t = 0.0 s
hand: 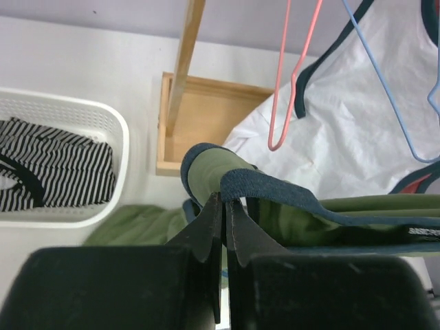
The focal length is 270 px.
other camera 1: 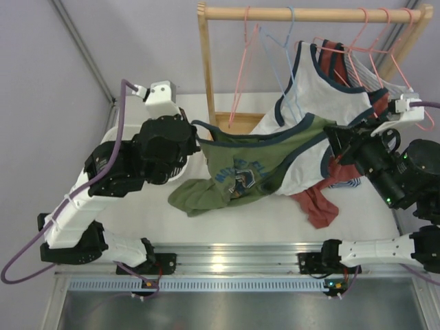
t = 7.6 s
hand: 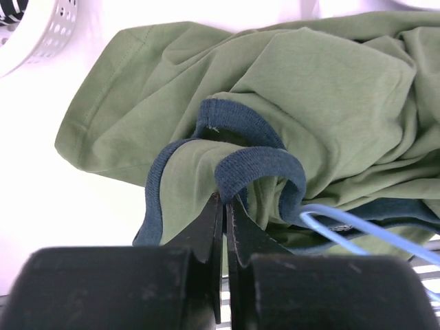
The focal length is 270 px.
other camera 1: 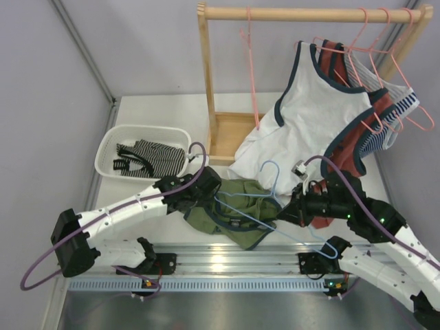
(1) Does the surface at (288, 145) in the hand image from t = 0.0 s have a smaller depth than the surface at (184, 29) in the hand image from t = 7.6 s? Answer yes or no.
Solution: no
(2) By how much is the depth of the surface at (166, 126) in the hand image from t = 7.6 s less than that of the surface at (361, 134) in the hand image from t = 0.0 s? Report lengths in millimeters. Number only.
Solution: 282
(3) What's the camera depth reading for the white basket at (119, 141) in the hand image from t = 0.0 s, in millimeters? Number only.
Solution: 537
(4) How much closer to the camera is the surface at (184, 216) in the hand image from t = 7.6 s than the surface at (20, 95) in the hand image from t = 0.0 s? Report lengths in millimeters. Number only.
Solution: 322
